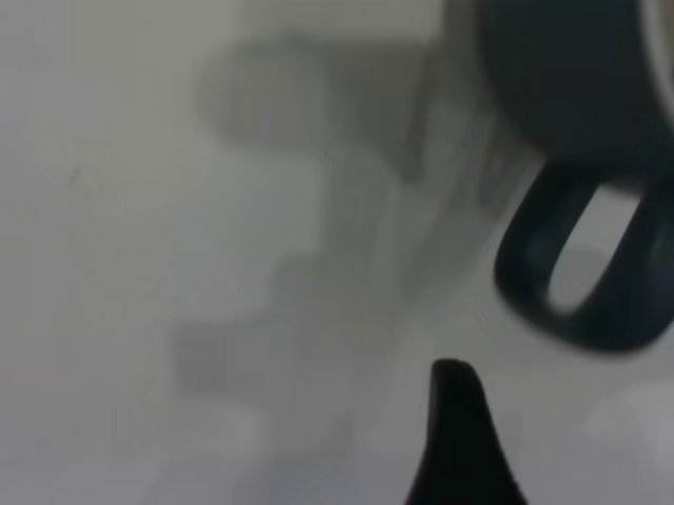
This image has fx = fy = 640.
Input: how much further is point (501,268) than point (455,461) from the cam
Output: 12.1 cm
Input: Now find how far point (325,304) is from point (501,268).
Output: 6.0 cm
Input: How far from the camera would you say point (560,419) is?
Output: 22.8 cm
Input: Distance between point (615,233) and point (566,470) please
Output: 8.8 cm
Input: What is the distance between point (560,419) and point (455,461), measured point to point?
Output: 15.0 cm
Input: Depth estimate for point (325,304), please.
Output: 21.7 cm
